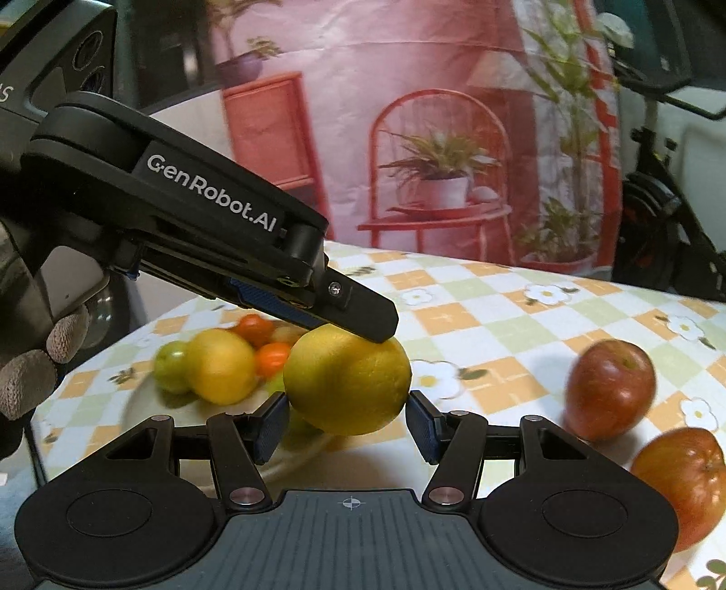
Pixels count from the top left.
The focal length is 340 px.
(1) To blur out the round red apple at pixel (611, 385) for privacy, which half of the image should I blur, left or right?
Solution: right
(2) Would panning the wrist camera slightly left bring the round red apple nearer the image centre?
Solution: no
